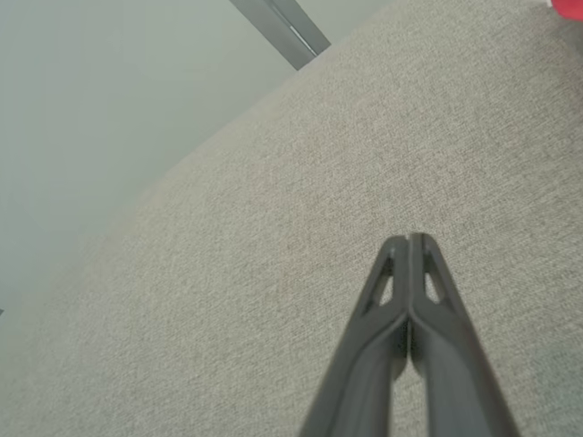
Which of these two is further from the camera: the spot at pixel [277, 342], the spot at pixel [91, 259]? The spot at pixel [91, 259]
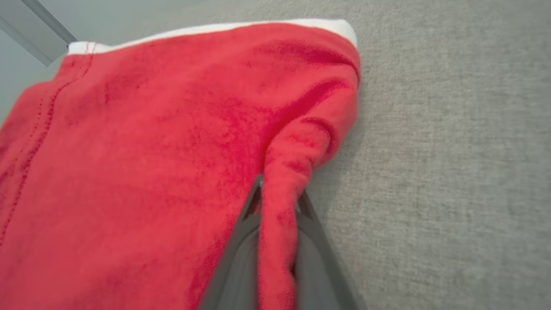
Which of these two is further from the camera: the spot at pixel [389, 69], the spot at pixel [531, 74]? The spot at pixel [389, 69]
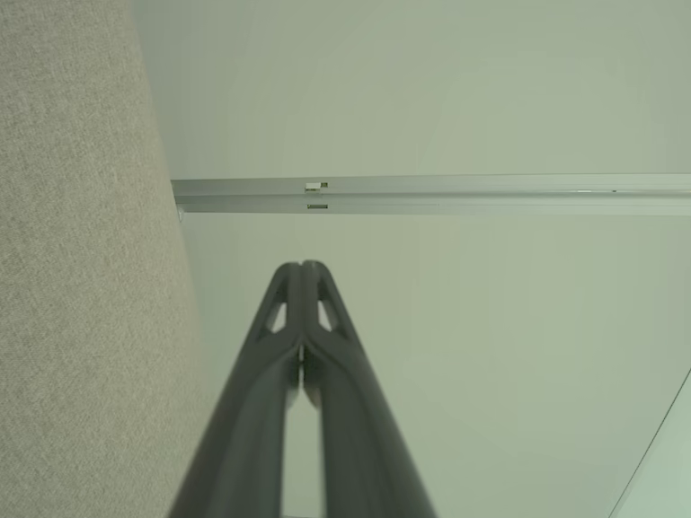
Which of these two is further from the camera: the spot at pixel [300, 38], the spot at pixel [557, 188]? The spot at pixel [557, 188]
